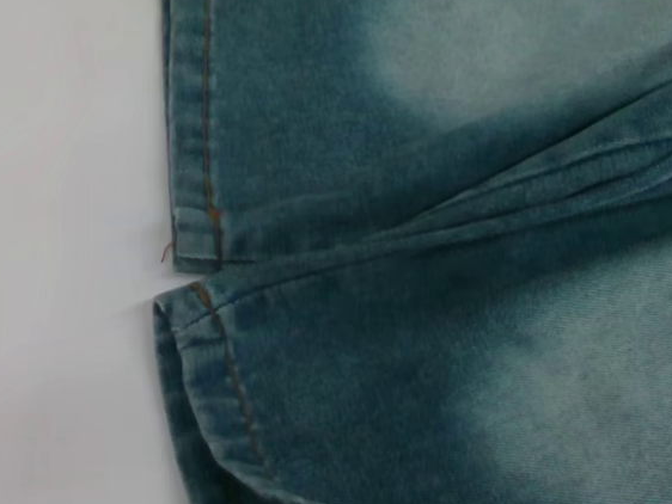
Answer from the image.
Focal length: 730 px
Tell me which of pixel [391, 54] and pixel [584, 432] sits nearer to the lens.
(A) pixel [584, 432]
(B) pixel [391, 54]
(A)
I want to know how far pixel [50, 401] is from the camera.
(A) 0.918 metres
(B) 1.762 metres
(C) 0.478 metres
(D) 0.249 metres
(D)
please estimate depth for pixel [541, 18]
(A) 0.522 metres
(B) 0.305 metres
(B)
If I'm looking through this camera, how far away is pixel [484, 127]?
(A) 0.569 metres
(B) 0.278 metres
(B)
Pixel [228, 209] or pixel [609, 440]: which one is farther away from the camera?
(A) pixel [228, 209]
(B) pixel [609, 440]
(A)
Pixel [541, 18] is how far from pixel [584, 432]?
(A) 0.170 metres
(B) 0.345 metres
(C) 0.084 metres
(A)
